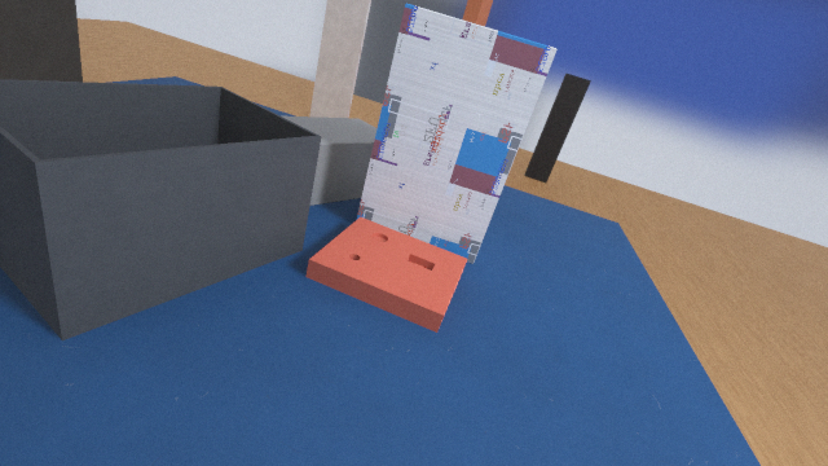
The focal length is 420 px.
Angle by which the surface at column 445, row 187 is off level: 90°
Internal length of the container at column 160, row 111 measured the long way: 15.8 centimetres
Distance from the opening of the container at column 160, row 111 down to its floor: 9.5 centimetres
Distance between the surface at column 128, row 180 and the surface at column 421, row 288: 19.3 centimetres
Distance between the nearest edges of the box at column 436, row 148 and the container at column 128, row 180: 7.2 centimetres
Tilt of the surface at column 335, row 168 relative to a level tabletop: 90°
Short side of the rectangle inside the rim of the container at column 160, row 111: 11.2 centimetres
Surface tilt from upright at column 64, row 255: 0°
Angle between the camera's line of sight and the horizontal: 26°
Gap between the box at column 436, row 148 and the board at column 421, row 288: 0.7 centimetres
